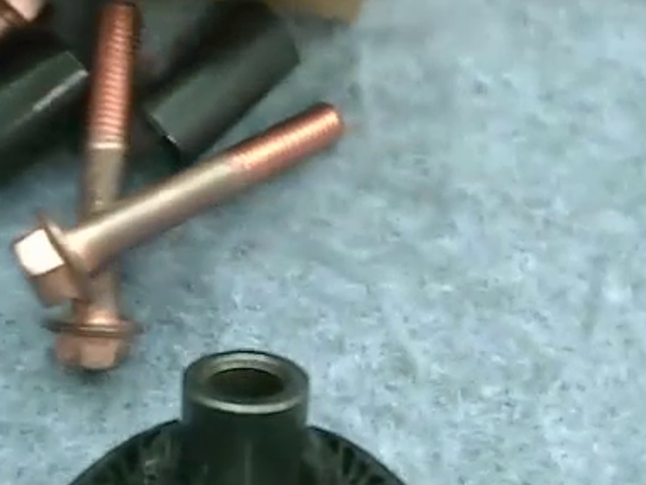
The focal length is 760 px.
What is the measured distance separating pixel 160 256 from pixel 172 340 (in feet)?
0.06

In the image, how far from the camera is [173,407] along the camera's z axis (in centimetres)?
16.5

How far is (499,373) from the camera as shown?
0.17 meters

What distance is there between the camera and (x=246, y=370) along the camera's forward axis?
111 mm

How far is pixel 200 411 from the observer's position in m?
0.10

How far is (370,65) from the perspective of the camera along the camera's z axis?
0.18 metres

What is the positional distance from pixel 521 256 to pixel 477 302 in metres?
0.01

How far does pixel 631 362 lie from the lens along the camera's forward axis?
172 millimetres

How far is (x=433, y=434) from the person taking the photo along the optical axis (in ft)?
0.55

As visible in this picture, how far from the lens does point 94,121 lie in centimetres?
15.6

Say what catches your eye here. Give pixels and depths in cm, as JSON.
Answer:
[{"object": "held sleeve", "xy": [238, 477], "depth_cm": 10.2}, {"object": "top bolt", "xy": [175, 195], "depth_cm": 15.4}]

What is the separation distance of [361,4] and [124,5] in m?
0.05

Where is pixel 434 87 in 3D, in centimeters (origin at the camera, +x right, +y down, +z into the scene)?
(2.5, -3.5, 17.9)

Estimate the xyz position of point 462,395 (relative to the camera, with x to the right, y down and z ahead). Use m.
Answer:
(0.031, 0.034, 0.169)

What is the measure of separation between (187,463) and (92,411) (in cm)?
6.5
